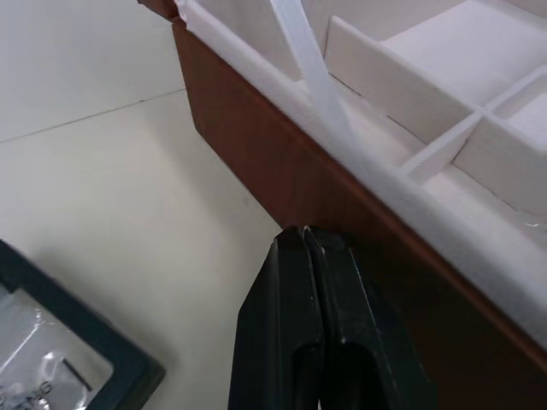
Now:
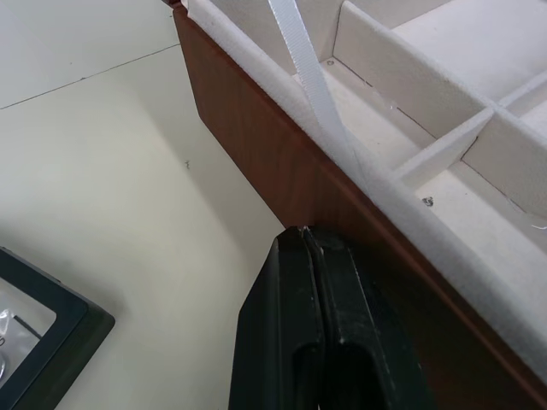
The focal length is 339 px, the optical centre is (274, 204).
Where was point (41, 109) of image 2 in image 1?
[123, 134]
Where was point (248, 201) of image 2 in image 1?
hidden
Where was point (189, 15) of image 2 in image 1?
moved
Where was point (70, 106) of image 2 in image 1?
[151, 133]
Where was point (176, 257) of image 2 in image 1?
hidden
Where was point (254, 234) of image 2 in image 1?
hidden
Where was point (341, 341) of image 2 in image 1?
on the gripper
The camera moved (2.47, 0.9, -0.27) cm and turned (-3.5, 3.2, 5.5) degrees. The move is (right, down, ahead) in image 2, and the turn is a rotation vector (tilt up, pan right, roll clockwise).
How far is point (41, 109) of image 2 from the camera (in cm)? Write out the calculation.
Match in image 1: (123, 134)
Lens distortion: small
Corrected for the turn = (123, 134) rotated by (3.5, -3.2, -5.5) degrees = (90, 126)
Parallax in x = 90 - 41 = 49 px
Pixels from centre = 90 - 274 = -184 px
Depth = (focal length * move right - pixels from centre * move ahead) / parallax = (339 * 2.47 - (-184) * (-0.27)) / 49 = (837.33 - 49.68) / 49 = 787.65 / 49 = 16.1 cm
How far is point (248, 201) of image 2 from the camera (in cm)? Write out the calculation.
Match in image 1: hidden, so can't triangulate
Estimated depth ≈ 13.2 cm
